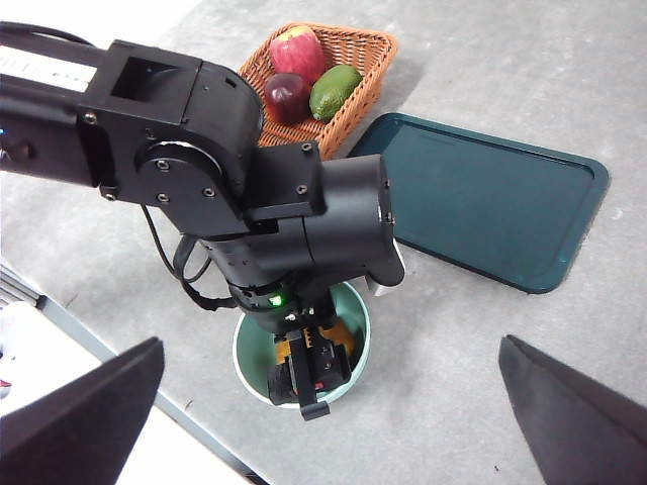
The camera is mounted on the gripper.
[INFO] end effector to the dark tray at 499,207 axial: 13.2 in
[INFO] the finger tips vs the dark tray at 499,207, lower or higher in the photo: Lower
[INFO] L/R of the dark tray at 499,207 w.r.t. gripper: Right
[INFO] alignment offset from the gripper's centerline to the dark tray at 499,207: Right by 6.6 in, then down by 2.5 in
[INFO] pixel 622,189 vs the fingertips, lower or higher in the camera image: Higher
